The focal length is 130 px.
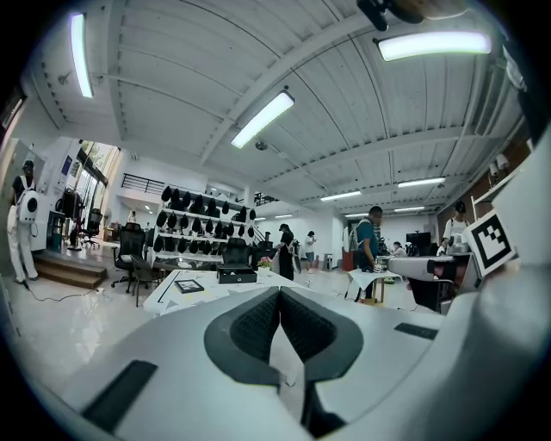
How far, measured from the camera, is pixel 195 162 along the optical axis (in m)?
2.639

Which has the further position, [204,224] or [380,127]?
[204,224]

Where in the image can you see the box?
(236, 274)

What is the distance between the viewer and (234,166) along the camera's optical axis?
3.152 metres

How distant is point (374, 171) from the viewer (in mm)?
2697

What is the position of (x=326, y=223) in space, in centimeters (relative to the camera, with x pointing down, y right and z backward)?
(5.4, 189.6, -487.6)

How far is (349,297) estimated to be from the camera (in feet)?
7.311

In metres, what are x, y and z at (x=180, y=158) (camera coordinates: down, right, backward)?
(-1.453, -2.233, -2.405)

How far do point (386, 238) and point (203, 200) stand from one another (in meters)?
6.570

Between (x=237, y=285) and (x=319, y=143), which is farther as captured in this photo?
(x=319, y=143)

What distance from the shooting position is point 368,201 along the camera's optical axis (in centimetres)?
445.7

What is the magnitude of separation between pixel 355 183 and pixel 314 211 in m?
2.095

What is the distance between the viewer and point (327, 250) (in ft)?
15.648

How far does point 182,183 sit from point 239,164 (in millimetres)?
5064

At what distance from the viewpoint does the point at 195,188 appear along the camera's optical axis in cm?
633.3

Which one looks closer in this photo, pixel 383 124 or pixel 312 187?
pixel 383 124

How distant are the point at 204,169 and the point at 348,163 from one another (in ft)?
11.148

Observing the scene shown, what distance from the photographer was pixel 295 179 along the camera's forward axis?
3616mm
